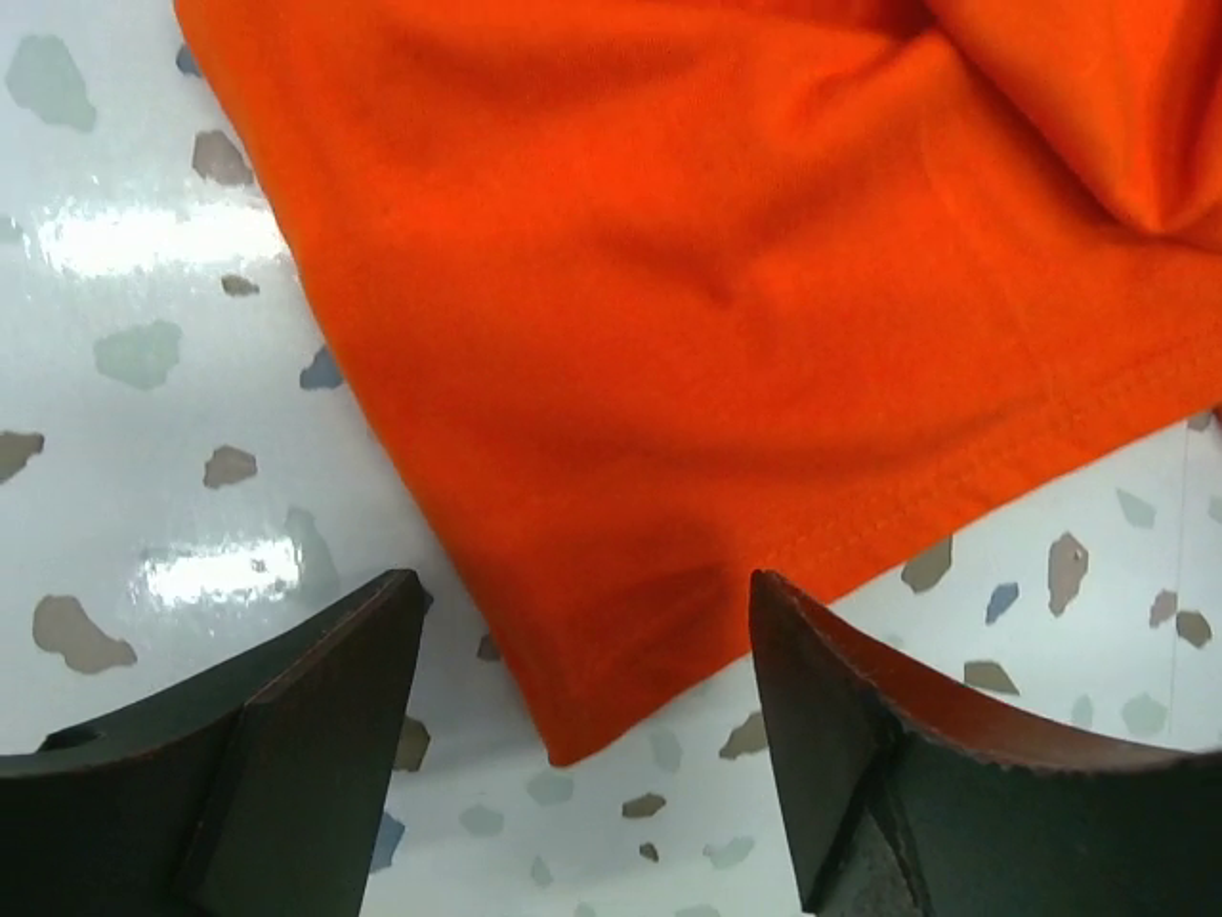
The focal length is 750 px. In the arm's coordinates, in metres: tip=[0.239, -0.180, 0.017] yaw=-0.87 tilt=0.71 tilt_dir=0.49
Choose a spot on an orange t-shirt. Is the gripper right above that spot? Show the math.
Orange t-shirt: at (697, 295)
Going straight down, the gripper lands at: (578, 579)
Offset right in the image ≈ 0.024 m
Offset up in the image ≈ 0.057 m
Image right, in the arm's axes = (cos(yaw), sin(yaw)) = (cos(-0.87), sin(-0.87)) = (0.645, -0.764)
Image up, in the arm's axes = (-sin(yaw), cos(yaw)) = (0.764, 0.645)
Move = offset right × image right + offset up × image up = 0.024 × (0.645, -0.764) + 0.057 × (0.764, 0.645) = (0.059, 0.018) m
Target = tip + move = (0.239, -0.180) + (0.059, 0.018) = (0.298, -0.162) m
Length of the move = √(0.059² + 0.018²) = 0.062 m
Lined up (within 0.02 m)? 0.062 ≥ 0.02, so no
